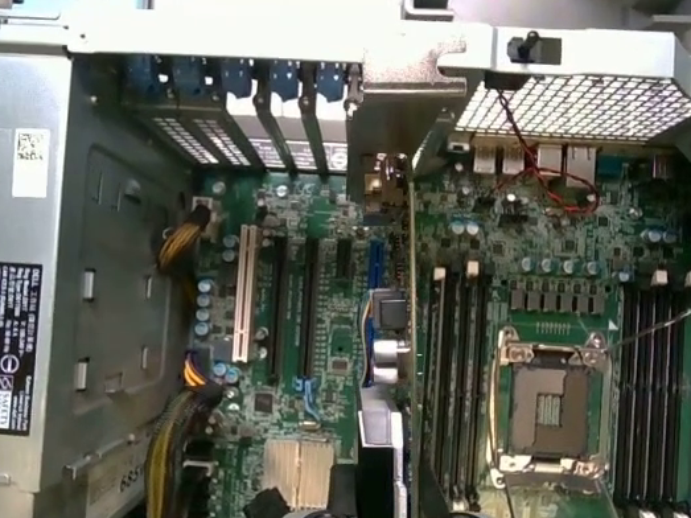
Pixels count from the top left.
**Question:** Please tell me the depth of the spot at (638, 517) as seen from the camera. No need to be exact.
**Answer:** 307 millimetres

**Question:** Find the depth of the spot at (678, 58). No need to be exact.
**Answer:** 194 millimetres

**Question:** the depth at the spot at (185, 378)? No need to be exact.
**Answer:** 303 millimetres

**Question:** Find the depth of the spot at (275, 197). No need to be exact.
**Answer:** 345 millimetres

**Question:** Compute the depth of the spot at (210, 383) in camera coordinates. No need to be exact.
**Answer:** 281 millimetres

**Question:** Estimate the camera's range to the spot at (317, 366). No need to be exact.
**Answer:** 334 millimetres

**Question:** Compute the depth of the spot at (173, 386) in camera coordinates. No need to be exact.
**Answer:** 323 millimetres

